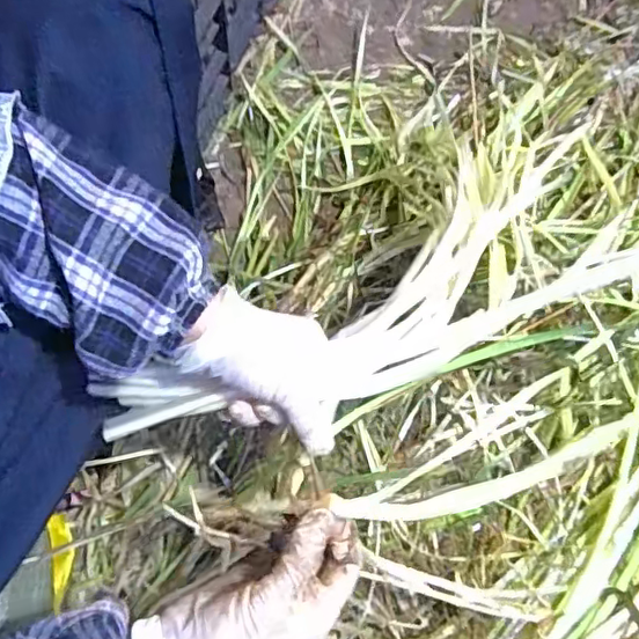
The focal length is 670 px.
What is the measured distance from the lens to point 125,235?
0.351 m

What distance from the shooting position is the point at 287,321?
41.9cm

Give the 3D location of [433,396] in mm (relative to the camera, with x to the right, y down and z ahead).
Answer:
(97, 65, 570)

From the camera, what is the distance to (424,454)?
56.2cm

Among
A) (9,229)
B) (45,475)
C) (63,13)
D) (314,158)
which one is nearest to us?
(9,229)

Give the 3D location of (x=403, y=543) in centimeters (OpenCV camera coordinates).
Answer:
(6.7, 17.9, 53.8)

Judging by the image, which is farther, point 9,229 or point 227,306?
point 227,306

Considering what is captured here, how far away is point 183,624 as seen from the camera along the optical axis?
364 millimetres

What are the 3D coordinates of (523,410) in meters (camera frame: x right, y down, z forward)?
(0.168, 0.075, 0.556)

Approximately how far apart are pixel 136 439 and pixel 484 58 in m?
0.578

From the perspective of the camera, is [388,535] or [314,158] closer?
[388,535]

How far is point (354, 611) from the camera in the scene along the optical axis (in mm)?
539

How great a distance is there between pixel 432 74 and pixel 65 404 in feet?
1.893

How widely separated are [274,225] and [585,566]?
0.454 m

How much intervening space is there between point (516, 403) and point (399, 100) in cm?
40.5

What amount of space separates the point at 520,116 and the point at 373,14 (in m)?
0.223

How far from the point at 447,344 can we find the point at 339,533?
0.467ft

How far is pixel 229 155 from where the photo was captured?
77.9 cm

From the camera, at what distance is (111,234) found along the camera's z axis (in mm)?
346

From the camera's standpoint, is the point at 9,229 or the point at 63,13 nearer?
the point at 9,229

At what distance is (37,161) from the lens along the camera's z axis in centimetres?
33.5

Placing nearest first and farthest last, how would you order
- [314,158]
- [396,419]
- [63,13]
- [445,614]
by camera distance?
1. [63,13]
2. [445,614]
3. [396,419]
4. [314,158]

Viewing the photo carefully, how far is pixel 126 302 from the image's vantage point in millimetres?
357
